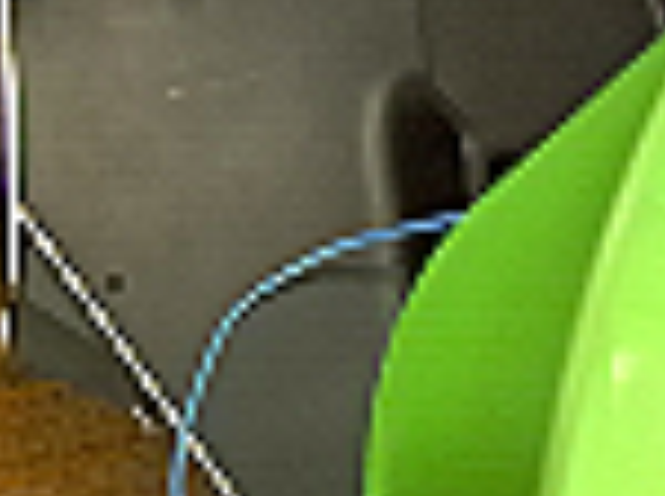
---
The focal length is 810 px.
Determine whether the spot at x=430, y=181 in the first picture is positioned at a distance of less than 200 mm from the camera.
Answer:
nope
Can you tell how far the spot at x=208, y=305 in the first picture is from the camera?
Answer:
It's 395 mm away.
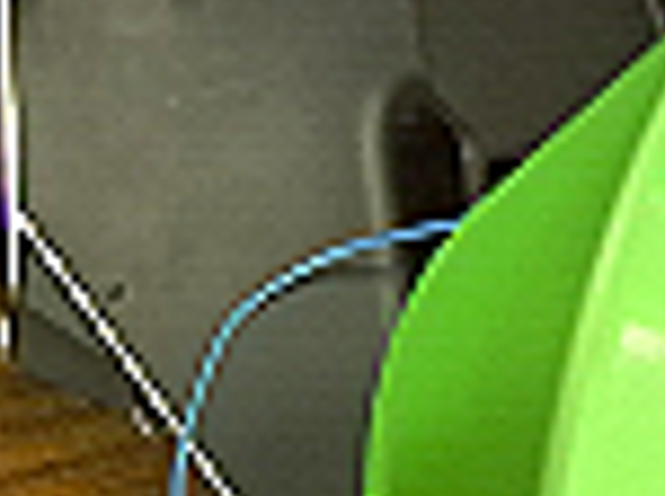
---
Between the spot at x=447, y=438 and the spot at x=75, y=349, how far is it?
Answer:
My estimate is 302 mm.
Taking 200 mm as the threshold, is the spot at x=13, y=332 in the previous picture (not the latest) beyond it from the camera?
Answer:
yep
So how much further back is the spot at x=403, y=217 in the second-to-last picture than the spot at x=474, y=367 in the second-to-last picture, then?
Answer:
Looks like 300 mm.
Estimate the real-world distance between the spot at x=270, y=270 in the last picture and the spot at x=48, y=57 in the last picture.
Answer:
My estimate is 162 mm.
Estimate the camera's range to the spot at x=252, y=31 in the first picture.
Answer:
Roughly 425 mm.
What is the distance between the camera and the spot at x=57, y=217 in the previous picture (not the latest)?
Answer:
Somewhere near 383 mm.
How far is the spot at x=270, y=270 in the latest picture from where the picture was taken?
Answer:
The depth is 415 mm.
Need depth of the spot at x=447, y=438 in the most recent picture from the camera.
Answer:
Estimated at 129 mm.
